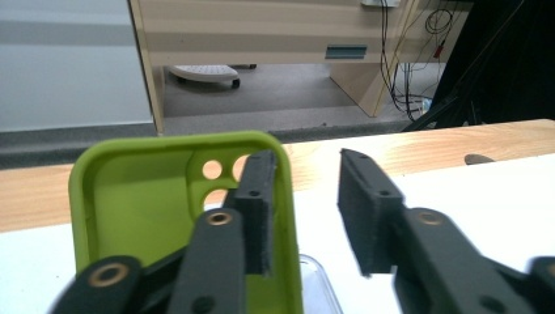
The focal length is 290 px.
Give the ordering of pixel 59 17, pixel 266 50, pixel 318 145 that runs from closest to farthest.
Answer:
pixel 318 145 < pixel 59 17 < pixel 266 50

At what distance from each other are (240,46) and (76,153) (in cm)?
84.3

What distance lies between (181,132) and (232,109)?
1.109 ft

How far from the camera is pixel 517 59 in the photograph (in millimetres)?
1186

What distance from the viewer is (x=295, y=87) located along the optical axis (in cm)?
190.7

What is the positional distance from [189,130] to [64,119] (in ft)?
1.66

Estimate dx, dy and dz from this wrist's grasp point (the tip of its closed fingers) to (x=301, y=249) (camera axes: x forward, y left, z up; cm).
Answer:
(10.2, -0.8, -6.3)

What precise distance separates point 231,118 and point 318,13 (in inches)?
26.16

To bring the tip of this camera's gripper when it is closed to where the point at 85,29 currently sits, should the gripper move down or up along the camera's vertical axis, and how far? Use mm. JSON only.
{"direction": "up", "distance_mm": 459}

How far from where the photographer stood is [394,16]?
52.10 inches

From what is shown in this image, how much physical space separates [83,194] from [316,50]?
4.503 feet

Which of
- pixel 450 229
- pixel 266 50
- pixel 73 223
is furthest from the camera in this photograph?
pixel 266 50

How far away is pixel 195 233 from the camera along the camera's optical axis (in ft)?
0.21

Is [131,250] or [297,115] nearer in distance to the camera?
[131,250]

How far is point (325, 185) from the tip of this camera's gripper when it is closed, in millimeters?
191

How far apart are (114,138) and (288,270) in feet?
4.55

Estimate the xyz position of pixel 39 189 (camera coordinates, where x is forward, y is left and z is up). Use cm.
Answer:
(26.0, 22.0, -3.0)

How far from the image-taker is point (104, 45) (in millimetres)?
1041

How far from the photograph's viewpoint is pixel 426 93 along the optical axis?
5.571ft

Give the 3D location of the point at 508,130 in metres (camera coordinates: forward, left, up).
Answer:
(0.443, -0.362, 0.042)

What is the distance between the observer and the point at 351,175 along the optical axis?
0.09 m

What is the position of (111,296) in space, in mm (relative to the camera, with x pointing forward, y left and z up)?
(51, 30, -25)

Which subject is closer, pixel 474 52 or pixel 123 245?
pixel 123 245

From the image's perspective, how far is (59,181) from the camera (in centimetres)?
26.9

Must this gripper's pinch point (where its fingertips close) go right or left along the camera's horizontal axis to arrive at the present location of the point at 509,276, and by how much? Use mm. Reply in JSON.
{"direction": "right", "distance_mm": 39}

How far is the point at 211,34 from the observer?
3.829 feet

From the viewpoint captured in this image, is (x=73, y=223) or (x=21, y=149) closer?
(x=73, y=223)
